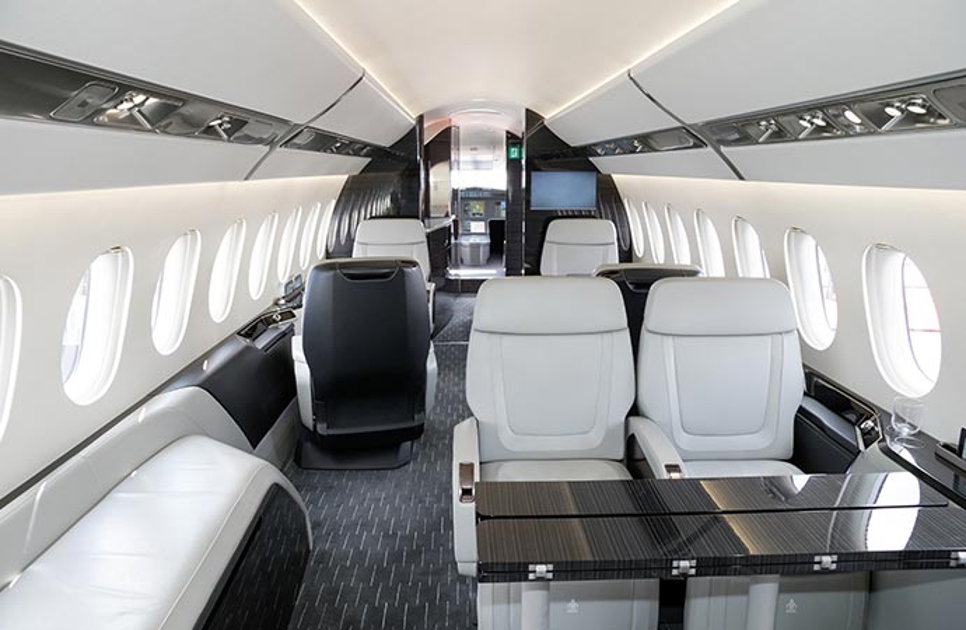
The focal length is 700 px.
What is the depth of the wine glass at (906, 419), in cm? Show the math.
Edges: (909, 398), (902, 446)
Physical span: about 19.9 cm
Span in the image = sqrt((909 - 902)^2 + (446 - 398)^2) = 49 px
Depth = focal length * physical span / span in the image = 700 * 19.9 / 49 = 284.3 cm
